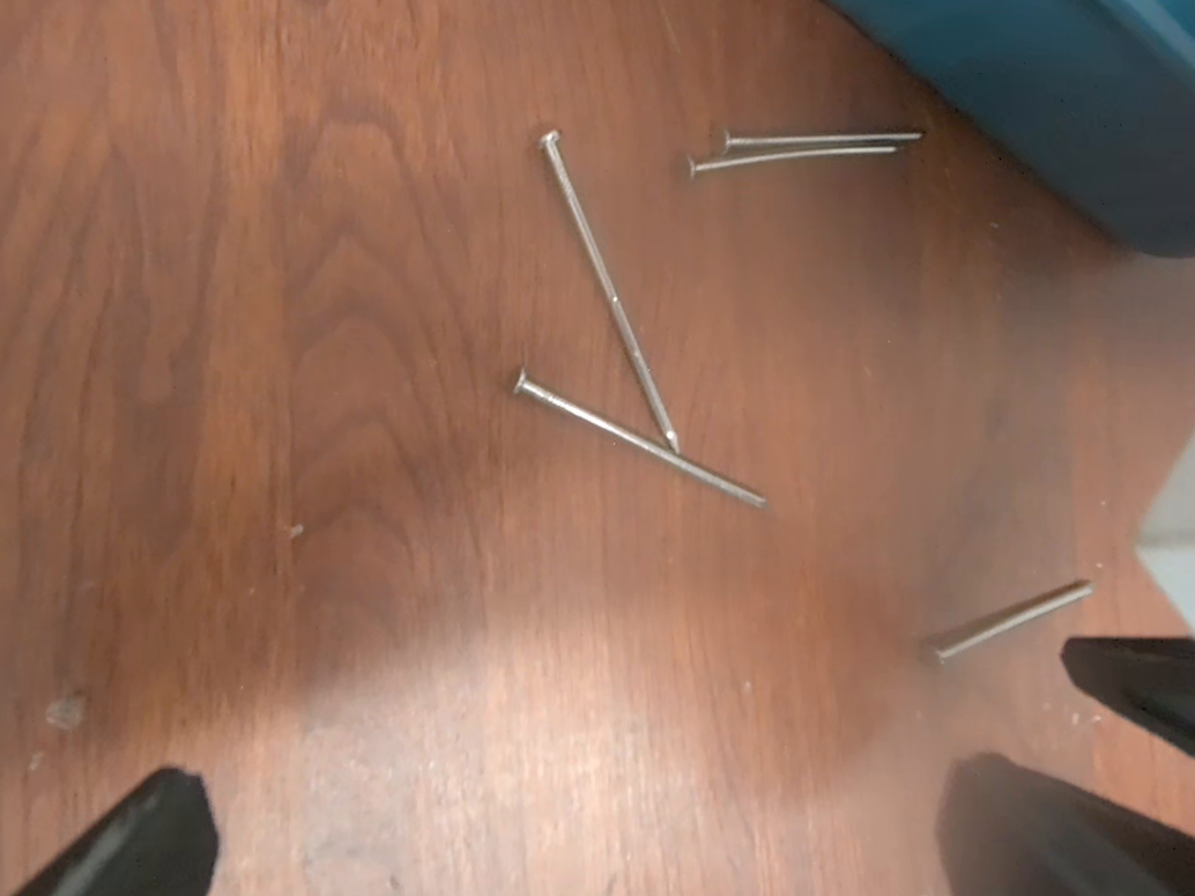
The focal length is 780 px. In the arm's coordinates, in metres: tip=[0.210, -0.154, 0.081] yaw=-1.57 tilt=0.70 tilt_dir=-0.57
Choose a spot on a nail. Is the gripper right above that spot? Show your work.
Nail: at (522, 390)
Going straight down, the gripper lands at: (444, 632)
Offset right in the picture ~ 0.015 m
Offset up in the picture ~ 0.047 m
Picture right, in the arm's axes = (cos(yaw), sin(yaw)) = (cos(-1.57), sin(-1.57)) = (0.001, -1.000)
Picture up, in the arm's axes = (-sin(yaw), cos(yaw)) = (1.000, 0.001)
Move = offset right * picture right + offset up * picture up = 0.015 * (0.001, -1.000) + 0.047 * (1.000, 0.001) = (0.047, -0.015) m
New position = tip + move = (0.210, -0.154) + (0.047, -0.015) = (0.257, -0.169) m
Length of the move = sqrt(0.047**2 + (-0.015)**2) = 0.049 m
Lined up (within 0.02 m)? 0.049 >= 0.02, so no
